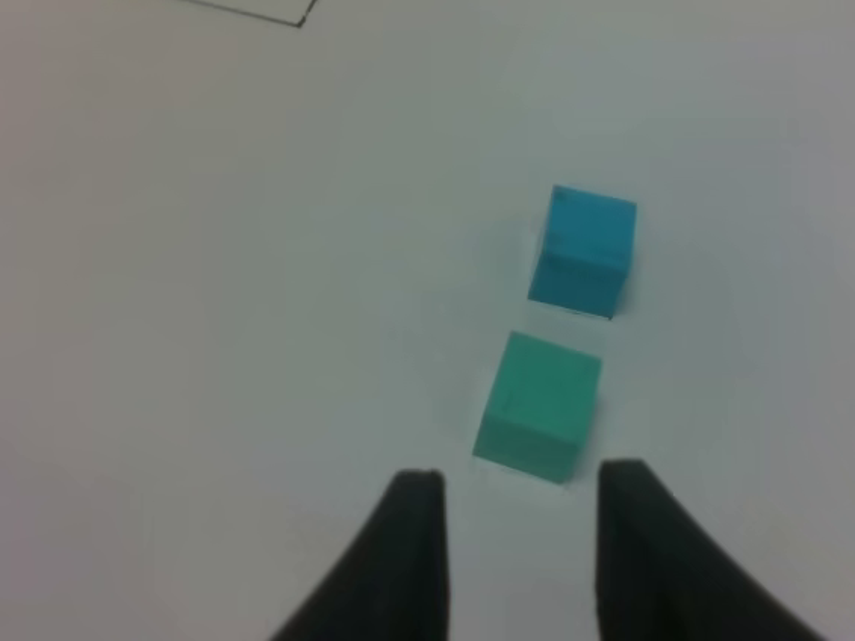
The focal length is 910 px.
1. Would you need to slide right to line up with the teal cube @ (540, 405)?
yes
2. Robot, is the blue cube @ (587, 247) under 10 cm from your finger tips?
no
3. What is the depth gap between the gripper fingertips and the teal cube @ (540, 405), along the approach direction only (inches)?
8.4
